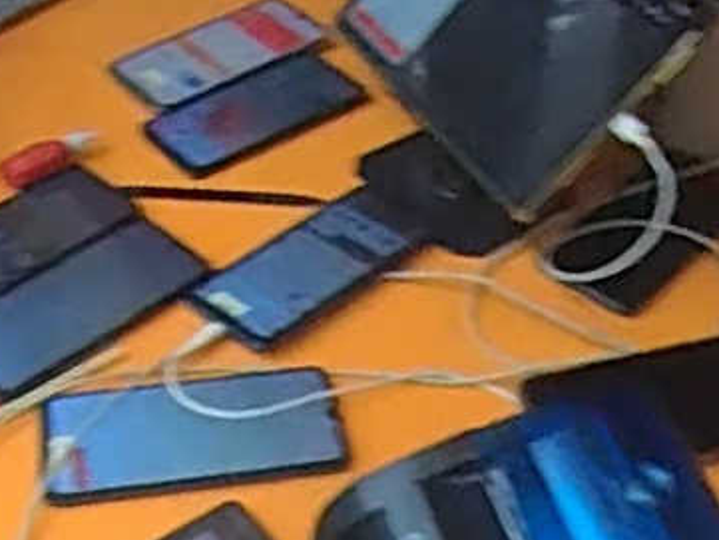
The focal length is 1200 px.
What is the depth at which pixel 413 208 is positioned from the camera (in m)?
0.813

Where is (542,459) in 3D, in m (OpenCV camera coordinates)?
(0.084, 0.087, 0.556)

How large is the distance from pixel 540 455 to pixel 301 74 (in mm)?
458

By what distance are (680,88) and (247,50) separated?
0.354 metres

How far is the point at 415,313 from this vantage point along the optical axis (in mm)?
740

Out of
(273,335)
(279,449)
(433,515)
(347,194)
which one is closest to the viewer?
(433,515)

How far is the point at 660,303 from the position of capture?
2.472ft

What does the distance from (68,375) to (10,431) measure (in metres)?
0.047

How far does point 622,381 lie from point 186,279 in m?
0.271

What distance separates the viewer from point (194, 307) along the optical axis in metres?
0.733

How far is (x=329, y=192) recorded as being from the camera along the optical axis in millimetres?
823

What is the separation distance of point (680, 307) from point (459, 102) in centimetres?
21.2

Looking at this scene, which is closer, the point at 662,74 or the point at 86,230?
the point at 662,74

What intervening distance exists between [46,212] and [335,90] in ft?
0.819

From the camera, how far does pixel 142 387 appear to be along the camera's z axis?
678 millimetres

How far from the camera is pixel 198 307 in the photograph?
0.732 m

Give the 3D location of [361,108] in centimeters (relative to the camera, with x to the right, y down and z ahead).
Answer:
(0.1, -12.1, 90.1)

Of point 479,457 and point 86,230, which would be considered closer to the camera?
point 479,457

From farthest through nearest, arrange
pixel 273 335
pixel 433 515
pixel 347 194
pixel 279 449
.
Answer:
pixel 347 194
pixel 273 335
pixel 279 449
pixel 433 515

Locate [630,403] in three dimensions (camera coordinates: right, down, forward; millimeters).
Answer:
(155, 76, 696)

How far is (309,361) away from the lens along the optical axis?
0.712 metres

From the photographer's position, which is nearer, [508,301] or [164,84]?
[508,301]

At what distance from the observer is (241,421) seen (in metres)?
0.661
